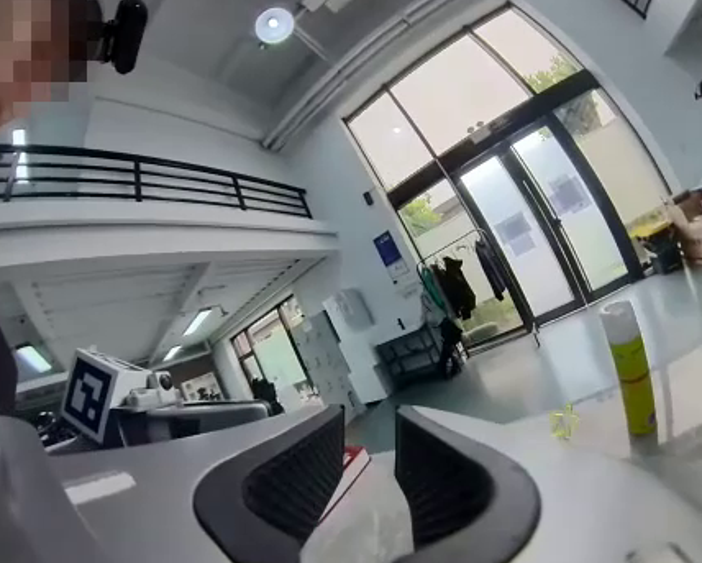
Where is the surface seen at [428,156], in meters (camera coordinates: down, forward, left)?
(-1.841, 3.316, -1.121)

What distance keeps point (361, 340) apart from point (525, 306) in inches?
90.45

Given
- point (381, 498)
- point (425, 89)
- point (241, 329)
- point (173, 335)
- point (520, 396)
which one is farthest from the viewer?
point (241, 329)

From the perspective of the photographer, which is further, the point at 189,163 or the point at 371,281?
the point at 371,281

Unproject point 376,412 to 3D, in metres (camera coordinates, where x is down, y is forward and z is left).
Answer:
(1.694, 2.952, -0.311)

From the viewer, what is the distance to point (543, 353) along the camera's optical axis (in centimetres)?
204.3

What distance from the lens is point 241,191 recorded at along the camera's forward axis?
3.254 metres

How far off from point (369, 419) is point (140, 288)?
3.388m

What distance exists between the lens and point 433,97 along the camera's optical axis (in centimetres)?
318.2

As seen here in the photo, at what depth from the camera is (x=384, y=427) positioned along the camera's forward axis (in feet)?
8.011

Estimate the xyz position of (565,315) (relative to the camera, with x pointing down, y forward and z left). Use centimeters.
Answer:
(43.9, 253.8, -275.3)

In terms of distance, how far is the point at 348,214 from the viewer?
3.841 meters

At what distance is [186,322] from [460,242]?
4.573 metres

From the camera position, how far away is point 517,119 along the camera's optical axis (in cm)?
253.6

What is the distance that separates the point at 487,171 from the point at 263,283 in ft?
13.910

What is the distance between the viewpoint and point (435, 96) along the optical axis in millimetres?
3166

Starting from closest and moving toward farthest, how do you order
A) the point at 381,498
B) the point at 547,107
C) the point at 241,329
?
the point at 381,498
the point at 547,107
the point at 241,329

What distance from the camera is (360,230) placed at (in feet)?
12.318

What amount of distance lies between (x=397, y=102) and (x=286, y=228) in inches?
106.40

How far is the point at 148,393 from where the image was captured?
7.26 inches

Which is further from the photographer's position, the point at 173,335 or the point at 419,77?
the point at 173,335

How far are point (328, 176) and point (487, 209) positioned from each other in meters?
2.542
